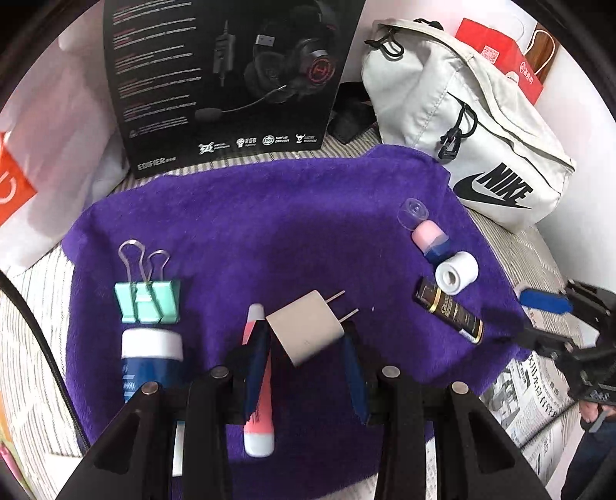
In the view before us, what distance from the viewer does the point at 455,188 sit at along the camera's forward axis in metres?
0.227

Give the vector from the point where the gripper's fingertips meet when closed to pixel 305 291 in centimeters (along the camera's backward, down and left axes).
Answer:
(-2.6, -1.9, -0.2)

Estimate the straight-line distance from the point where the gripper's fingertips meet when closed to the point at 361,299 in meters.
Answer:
0.051

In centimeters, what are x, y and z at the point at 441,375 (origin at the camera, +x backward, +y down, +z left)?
(-14.2, 8.2, -10.3)

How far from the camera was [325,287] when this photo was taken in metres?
0.160

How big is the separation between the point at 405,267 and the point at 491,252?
97mm

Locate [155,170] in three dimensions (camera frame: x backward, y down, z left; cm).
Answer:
(-18.5, -9.4, 14.6)

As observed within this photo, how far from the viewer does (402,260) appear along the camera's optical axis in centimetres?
18.4

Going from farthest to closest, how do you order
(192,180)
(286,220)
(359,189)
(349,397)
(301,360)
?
(359,189) > (286,220) > (192,180) > (349,397) > (301,360)

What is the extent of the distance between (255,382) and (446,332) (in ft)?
0.505

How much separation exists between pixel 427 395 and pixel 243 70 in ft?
0.774

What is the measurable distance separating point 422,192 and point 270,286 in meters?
0.179

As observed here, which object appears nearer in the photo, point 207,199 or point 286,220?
point 207,199

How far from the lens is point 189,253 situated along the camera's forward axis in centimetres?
15.4

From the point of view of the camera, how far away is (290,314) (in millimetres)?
108

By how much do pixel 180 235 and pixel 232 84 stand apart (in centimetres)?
13.2

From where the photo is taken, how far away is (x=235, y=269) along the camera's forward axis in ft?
0.507

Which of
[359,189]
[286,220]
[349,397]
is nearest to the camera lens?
[349,397]

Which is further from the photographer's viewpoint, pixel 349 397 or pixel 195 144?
pixel 195 144

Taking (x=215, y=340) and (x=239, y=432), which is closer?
(x=239, y=432)

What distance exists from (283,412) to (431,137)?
0.882ft

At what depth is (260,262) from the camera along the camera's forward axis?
6.32 inches

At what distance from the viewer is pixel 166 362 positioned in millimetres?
94

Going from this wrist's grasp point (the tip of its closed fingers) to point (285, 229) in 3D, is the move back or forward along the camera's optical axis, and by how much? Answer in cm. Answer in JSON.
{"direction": "forward", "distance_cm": 4.6}

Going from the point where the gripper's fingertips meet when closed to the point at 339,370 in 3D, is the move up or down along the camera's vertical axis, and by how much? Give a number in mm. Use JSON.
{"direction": "down", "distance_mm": 29}

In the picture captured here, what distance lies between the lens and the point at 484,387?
0.118 metres

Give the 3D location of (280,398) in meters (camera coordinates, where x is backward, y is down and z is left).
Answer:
(-0.121, 0.076, 0.014)
